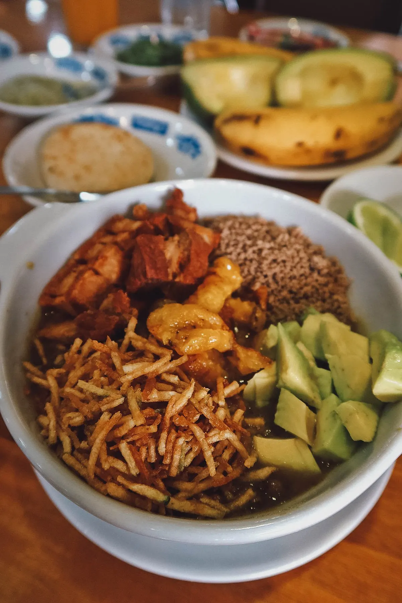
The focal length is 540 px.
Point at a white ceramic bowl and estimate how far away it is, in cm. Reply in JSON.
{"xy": [295, 27], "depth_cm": 69.7}
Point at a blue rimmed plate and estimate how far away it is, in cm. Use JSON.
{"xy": [137, 34], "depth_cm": 64.3}
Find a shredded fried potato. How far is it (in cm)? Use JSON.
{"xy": [145, 427], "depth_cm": 26.4}
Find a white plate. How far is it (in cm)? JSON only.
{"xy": [220, 556], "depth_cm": 25.3}
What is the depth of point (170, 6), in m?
0.723
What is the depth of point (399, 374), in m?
0.270
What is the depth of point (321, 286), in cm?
34.4
